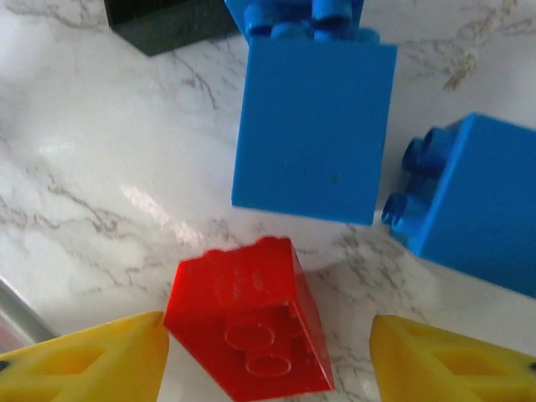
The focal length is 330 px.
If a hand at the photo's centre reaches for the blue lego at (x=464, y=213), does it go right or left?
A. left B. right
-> B. right
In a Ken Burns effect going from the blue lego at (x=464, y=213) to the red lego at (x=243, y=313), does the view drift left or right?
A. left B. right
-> A. left
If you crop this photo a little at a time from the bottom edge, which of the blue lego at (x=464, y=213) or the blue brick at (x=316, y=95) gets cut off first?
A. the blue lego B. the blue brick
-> A. the blue lego
